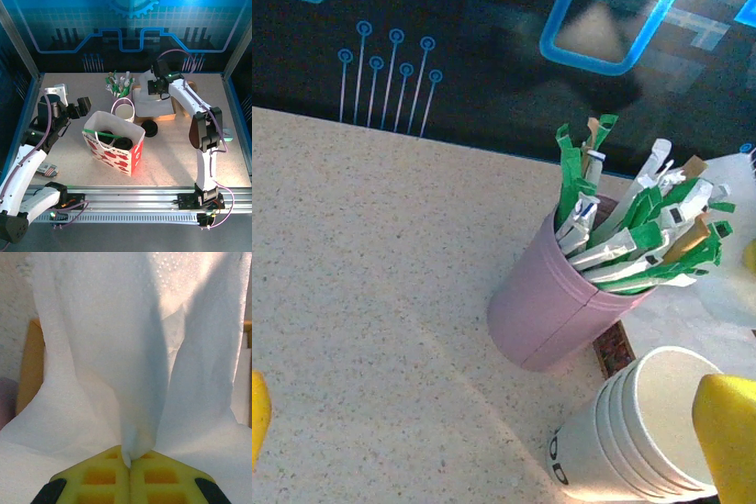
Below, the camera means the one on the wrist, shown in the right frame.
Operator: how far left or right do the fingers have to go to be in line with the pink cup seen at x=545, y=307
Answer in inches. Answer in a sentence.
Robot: The horizontal offset in the image from the tool tip to the pink cup seen at x=545, y=307 is 2.1 in right.
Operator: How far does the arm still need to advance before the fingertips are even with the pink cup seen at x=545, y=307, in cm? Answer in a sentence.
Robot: To be level with the pink cup seen at x=545, y=307, the gripper must still advance 22.2 cm.
